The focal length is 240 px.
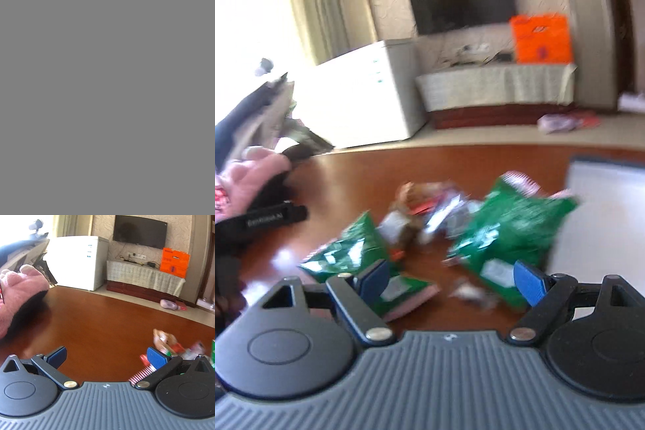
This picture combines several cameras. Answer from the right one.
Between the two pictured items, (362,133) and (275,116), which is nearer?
(275,116)

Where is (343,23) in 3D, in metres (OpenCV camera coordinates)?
(-0.982, -1.997, 1.894)

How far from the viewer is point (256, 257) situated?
1.235ft

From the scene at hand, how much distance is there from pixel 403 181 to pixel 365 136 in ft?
5.78

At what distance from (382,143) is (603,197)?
2.00 m

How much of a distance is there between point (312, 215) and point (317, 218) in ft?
0.09

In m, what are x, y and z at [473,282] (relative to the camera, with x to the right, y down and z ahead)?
(0.043, 0.070, 0.243)

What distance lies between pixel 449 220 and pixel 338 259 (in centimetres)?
13.0

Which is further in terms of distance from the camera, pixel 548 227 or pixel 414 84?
pixel 414 84

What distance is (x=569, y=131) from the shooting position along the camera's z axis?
4.902 ft

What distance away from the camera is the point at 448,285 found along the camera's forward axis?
249mm

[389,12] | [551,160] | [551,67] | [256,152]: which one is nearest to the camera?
[551,160]

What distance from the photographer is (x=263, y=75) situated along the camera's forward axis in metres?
0.93

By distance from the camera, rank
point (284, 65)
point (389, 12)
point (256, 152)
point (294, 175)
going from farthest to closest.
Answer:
point (389, 12)
point (284, 65)
point (294, 175)
point (256, 152)

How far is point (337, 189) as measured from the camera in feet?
1.67

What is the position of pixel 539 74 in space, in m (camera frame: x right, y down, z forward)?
(0.756, -0.998, 1.401)

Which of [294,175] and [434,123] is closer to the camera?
[294,175]

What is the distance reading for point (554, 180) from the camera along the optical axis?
350mm

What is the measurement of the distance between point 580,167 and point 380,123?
71.26 inches

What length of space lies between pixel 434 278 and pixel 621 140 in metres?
1.74

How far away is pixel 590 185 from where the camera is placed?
0.30 m

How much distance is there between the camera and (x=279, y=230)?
0.43 m

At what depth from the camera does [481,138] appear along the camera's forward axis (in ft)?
5.51
